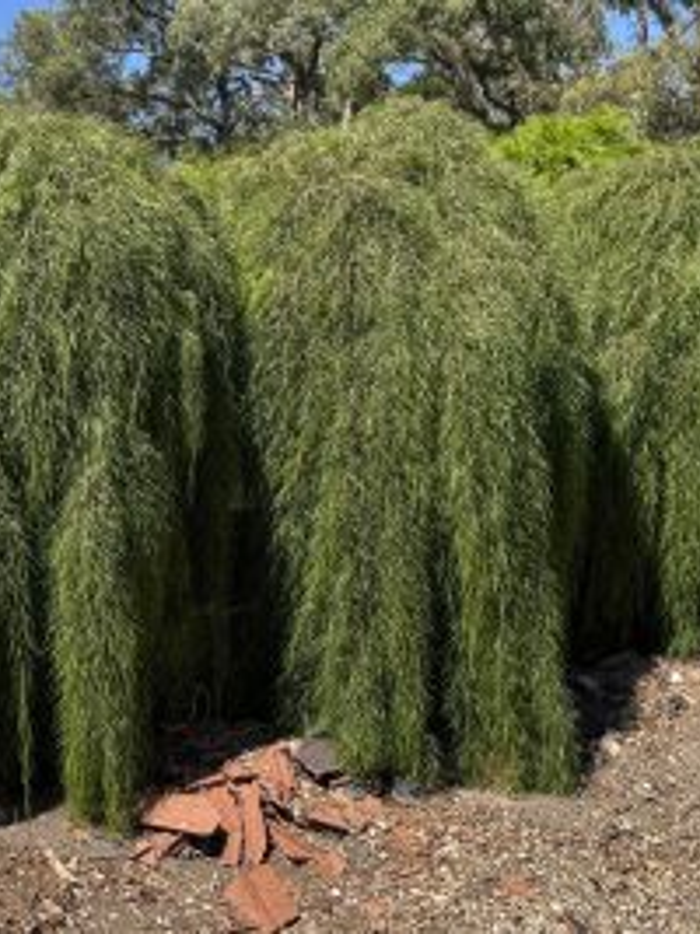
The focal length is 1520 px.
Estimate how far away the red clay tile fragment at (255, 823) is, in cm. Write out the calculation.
Endpoints: (252, 782), (255, 864)
Actual span ~ 29.4 cm
Apparent span = sqrt((255 - 252)**2 + (864 - 782)**2) = 82 px
Depth = focal length * actual span / apparent span = 1520 * 29.4 / 82 = 545.0 cm
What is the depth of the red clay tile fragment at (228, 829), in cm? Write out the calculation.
Endpoints: (225, 786), (234, 866)
Actual span ~ 28.8 cm
Apparent span = sqrt((234 - 225)**2 + (866 - 786)**2) = 81 px
Depth = focal length * actual span / apparent span = 1520 * 28.8 / 81 = 540.4 cm
